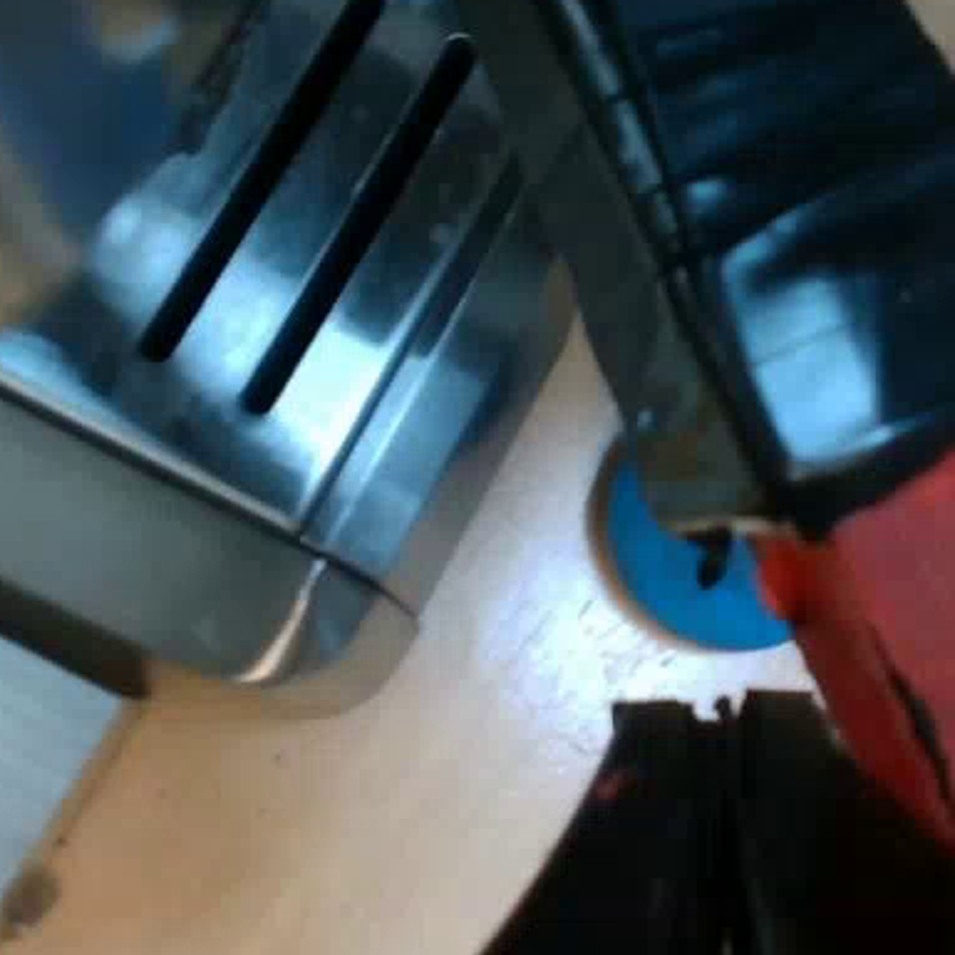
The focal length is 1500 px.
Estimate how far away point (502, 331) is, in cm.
23.1
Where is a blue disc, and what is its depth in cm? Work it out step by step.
Pixel: (725, 616)
Edges: (606, 516), (787, 642)
Apparent size = sqrt((787 - 606)^2 + (642 - 516)^2) = 221 px
Physical size ≈ 4.1 cm
Depth = focal length * physical size / apparent size = 1500 * 4.1 / 221 = 27.8 cm
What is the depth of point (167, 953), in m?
0.255
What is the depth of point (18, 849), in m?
0.205
